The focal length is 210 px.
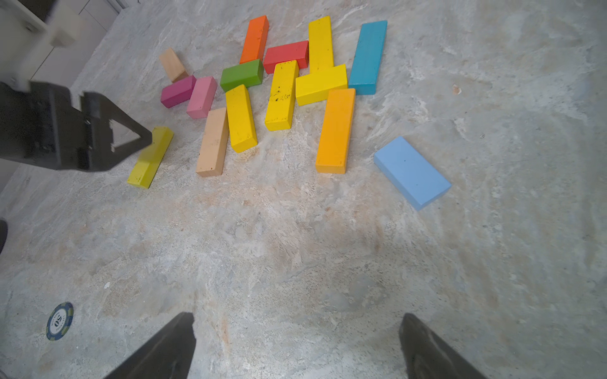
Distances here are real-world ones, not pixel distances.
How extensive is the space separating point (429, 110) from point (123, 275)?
392 millimetres

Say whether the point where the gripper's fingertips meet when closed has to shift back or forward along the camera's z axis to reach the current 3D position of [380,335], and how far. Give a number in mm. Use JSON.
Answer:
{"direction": "forward", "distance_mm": 69}

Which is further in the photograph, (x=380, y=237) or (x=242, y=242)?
(x=242, y=242)

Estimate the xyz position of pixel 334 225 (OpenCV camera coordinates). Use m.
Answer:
(0.039, 0.023, 0.205)

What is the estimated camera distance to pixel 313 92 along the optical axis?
251mm

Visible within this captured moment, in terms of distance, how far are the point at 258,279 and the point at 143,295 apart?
5.72 inches

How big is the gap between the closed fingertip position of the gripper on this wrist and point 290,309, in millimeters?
105

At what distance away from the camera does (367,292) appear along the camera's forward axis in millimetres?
177

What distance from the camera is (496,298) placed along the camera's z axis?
0.494ft

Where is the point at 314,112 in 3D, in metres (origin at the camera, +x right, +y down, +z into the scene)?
(0.025, -0.100, 0.259)

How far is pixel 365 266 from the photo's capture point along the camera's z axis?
185mm

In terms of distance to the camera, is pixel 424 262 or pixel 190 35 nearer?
pixel 424 262

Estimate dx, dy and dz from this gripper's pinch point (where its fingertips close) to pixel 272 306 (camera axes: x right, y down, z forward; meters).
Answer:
(-0.020, 0.041, 0.102)

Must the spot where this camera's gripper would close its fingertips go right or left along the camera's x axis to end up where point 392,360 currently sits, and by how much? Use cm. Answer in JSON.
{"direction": "right", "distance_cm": 7.2}

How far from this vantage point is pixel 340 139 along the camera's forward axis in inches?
8.57

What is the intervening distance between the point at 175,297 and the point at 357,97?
29.2cm

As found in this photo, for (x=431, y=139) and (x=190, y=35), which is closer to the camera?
(x=431, y=139)

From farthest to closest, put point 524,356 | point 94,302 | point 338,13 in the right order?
point 338,13 → point 94,302 → point 524,356

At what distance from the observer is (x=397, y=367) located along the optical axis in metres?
0.155

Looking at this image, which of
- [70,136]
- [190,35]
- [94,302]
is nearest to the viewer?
[70,136]

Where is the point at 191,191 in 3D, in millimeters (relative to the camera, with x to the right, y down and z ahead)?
(-134, -11, 278)

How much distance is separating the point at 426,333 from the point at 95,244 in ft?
1.304

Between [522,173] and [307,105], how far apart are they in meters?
0.213

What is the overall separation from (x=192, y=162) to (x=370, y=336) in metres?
0.282

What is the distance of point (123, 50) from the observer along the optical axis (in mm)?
507

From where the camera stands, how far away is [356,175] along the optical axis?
215mm

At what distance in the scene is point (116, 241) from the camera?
0.288 meters
